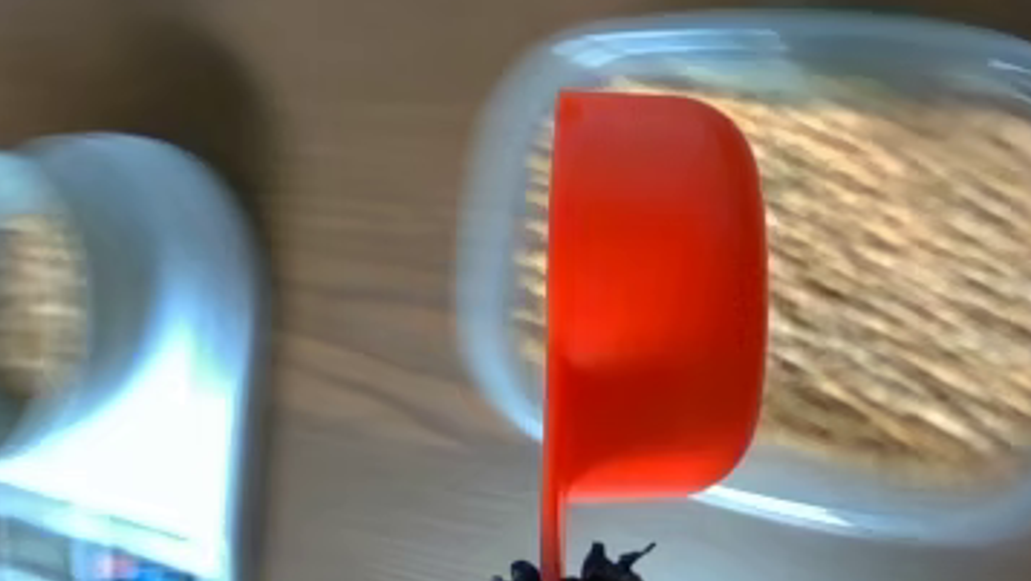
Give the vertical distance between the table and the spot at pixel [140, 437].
about 2.7 centimetres
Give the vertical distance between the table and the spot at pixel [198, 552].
about 2.0 centimetres
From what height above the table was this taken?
about 30.1 centimetres
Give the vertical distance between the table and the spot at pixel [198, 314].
about 3.4 centimetres
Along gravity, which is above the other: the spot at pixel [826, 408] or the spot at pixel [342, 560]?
the spot at pixel [826, 408]
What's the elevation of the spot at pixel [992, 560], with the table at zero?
about 0.0 centimetres
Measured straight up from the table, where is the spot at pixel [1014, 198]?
about 5.4 centimetres
